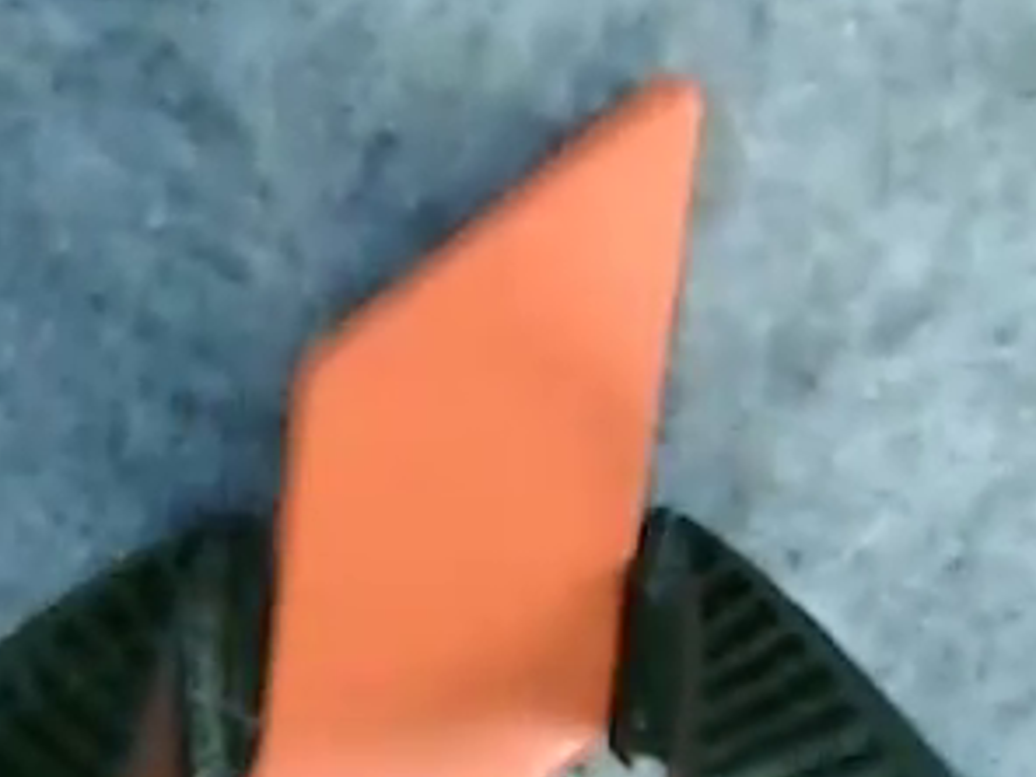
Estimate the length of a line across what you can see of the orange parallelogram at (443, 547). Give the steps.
Real size ≈ 2.5 cm
Edges: (281, 521), (620, 577)
Size in pixels = √((620 - 281)² + (577 - 521)²) = 344 px
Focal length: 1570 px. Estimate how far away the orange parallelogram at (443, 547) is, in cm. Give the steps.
Distance = focal length · real size / size in pixels = 1570 · 2.5 / 344 = 11.4 cm
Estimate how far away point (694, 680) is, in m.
0.10
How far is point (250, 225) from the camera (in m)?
0.12
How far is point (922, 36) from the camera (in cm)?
11.9
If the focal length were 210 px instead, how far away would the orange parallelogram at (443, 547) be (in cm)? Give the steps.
Distance = focal length · real size / size in pixels = 210 · 2.5 / 344 = 1.5 cm
